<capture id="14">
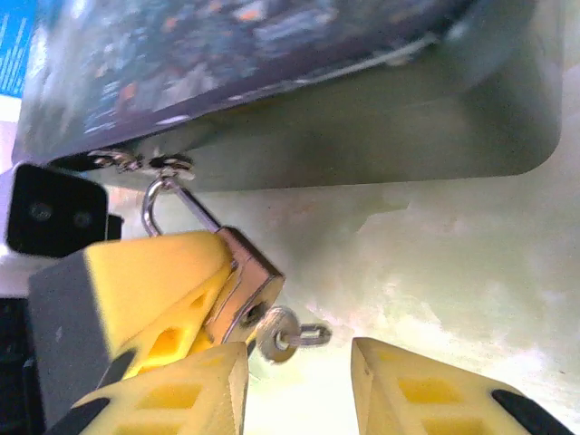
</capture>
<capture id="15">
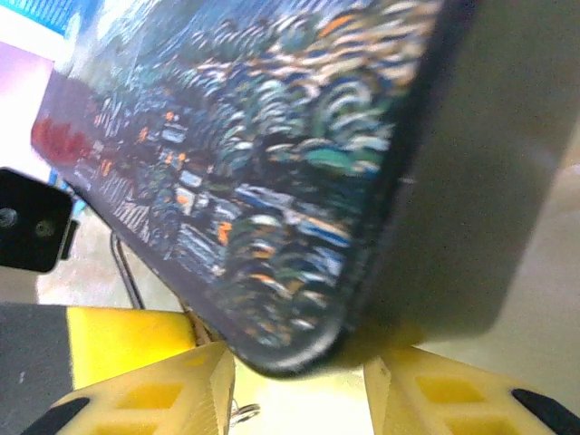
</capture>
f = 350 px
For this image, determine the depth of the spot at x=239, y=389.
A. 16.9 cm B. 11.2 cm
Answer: A
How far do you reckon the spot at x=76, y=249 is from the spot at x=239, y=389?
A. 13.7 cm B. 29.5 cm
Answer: B
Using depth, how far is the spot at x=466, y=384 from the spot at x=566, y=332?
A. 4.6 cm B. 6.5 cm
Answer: A
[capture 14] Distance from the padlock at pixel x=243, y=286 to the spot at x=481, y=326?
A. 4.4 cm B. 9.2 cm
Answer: B
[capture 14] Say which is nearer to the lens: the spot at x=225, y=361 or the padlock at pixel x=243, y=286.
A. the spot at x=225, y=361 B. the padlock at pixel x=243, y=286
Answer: A
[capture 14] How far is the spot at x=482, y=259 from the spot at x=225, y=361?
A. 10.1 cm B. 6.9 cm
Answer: A
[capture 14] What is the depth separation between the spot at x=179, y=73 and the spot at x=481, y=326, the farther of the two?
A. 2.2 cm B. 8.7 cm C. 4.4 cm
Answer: C
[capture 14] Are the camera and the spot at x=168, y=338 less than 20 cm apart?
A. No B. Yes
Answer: B
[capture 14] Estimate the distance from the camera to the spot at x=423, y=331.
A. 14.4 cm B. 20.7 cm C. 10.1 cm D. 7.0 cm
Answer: A
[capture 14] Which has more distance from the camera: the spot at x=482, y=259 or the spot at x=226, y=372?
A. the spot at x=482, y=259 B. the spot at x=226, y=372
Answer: A
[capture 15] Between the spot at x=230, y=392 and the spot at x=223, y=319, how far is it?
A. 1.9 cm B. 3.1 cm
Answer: B
